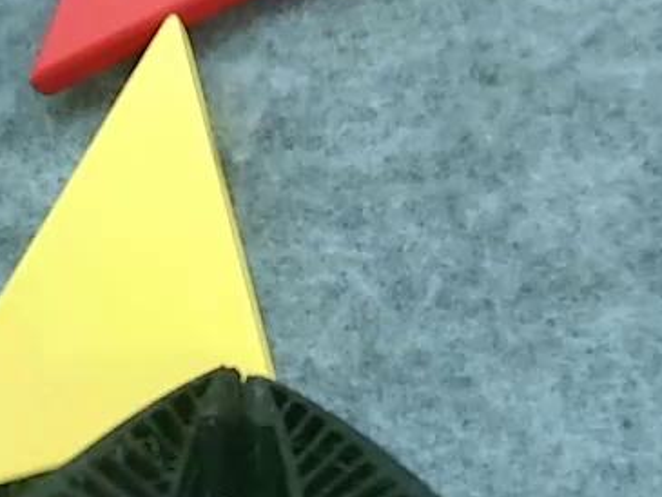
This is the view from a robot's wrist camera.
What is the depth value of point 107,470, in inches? Point 107,470 sits about 3.8 inches away.
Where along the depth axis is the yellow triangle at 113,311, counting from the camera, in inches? I'd estimate 5.1 inches.
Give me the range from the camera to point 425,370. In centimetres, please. About 13.5 centimetres.
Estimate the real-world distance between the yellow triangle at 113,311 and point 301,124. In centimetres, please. Looks like 4.5 centimetres.
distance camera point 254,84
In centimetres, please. Around 14.2 centimetres.
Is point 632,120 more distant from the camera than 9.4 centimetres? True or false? True
